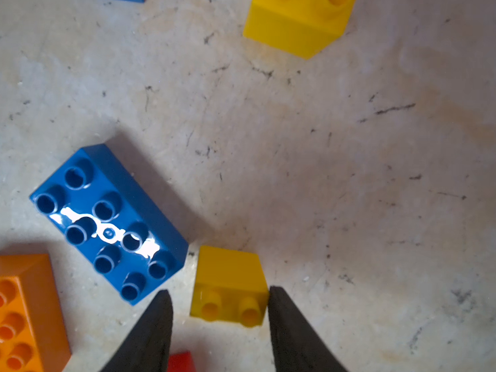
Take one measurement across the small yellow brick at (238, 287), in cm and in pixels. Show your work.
Actual span ≈ 2.9 cm
Opposite edges: (194, 281), (268, 292)
Span in the image = √((268 - 194)² + (292 - 281)²) = 75 px
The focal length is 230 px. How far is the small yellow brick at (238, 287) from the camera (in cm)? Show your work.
Distance from the camera = focal length × actual span / span in the image = 230 × 2.9 / 75 = 8.9 cm
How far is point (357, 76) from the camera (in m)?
0.104
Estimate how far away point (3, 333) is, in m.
0.105
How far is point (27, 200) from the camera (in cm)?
11.3
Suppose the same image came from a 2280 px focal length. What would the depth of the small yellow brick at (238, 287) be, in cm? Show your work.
Distance from the camera = focal length × actual span / span in the image = 2280 × 2.9 / 75 = 88.2 cm
